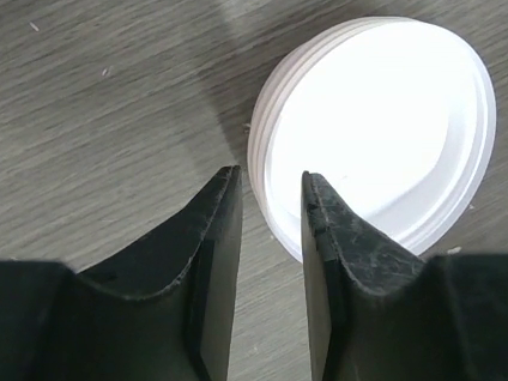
lateral correction for the white lids at pixel (375, 132) = right
range to the white lids at pixel (375, 132) (centimetres) = 18.8
